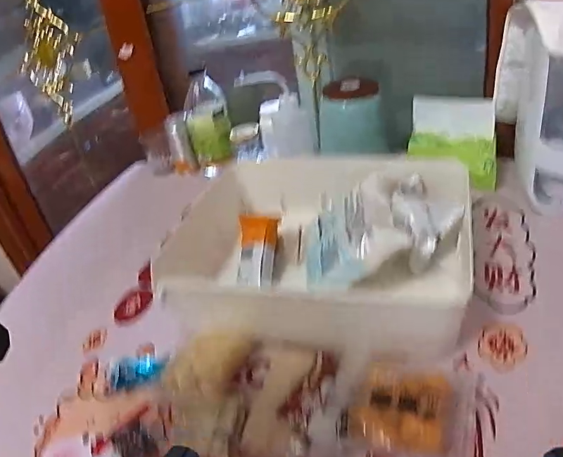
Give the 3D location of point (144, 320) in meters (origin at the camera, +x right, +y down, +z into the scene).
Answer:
(-0.169, 0.103, 0.498)

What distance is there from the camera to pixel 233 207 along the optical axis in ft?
1.924

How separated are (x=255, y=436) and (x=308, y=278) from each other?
18.9 centimetres

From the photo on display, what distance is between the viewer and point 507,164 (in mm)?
631

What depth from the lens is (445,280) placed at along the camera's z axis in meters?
0.440

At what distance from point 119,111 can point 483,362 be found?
99.3 cm

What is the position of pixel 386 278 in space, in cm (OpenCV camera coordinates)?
(11.3, 5.4, 45.6)

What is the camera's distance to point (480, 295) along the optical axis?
1.368 feet

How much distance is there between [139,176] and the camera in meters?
0.862

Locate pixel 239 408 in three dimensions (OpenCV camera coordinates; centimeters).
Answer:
(-4.2, 15.7, 35.9)

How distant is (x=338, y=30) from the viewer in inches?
26.32

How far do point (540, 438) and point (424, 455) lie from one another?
0.110 meters

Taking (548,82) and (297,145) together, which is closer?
(548,82)

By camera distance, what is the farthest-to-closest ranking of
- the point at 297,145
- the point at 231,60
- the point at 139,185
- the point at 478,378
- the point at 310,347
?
the point at 139,185, the point at 231,60, the point at 297,145, the point at 310,347, the point at 478,378

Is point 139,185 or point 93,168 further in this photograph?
point 93,168

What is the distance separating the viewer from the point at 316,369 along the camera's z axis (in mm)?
356

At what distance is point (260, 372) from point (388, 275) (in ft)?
0.569

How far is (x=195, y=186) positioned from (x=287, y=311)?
436 millimetres

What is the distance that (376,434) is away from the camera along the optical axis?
280mm

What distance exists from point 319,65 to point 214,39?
0.660 feet

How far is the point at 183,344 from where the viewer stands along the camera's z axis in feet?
1.473

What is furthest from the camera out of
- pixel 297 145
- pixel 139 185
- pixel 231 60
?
pixel 139 185
